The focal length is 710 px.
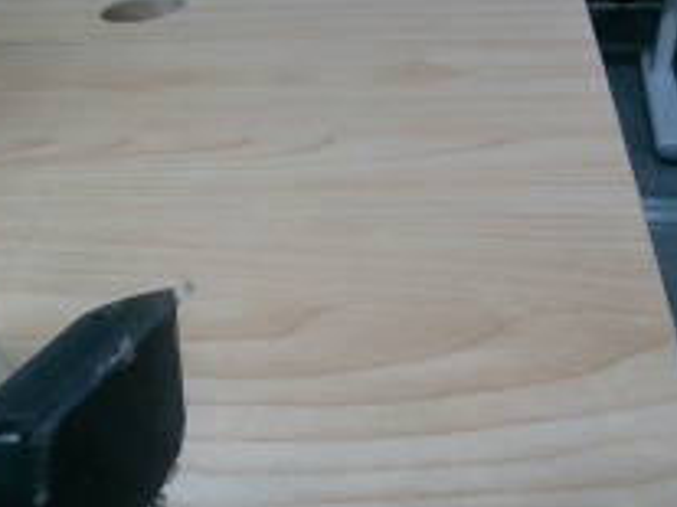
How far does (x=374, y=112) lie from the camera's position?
29.3cm

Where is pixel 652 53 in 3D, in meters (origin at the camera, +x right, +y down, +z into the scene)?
(0.706, -0.447, 1.579)

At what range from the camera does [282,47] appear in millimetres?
361

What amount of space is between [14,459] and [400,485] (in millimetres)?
99

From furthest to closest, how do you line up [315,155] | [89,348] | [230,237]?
[315,155]
[230,237]
[89,348]

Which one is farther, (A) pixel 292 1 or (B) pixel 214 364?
(A) pixel 292 1

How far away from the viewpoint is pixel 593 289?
0.192 meters

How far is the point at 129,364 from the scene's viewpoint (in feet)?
0.265

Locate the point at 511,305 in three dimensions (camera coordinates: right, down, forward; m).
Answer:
(0.047, 0.014, 0.189)

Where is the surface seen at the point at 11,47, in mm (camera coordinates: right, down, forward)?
(-173, -109, 396)

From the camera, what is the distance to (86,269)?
0.732 ft

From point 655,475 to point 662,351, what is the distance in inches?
1.52

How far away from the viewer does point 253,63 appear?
1.142ft

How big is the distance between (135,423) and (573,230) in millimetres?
165

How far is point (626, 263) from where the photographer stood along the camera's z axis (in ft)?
0.652

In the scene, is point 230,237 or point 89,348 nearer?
point 89,348

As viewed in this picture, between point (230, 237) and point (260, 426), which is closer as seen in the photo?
point (260, 426)

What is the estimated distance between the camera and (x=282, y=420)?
0.165m

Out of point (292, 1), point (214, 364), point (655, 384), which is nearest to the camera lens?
point (655, 384)

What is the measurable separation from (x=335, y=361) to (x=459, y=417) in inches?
1.41

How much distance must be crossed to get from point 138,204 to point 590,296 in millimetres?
153

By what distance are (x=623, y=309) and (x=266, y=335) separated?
0.311 ft

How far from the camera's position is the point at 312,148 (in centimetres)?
27.3
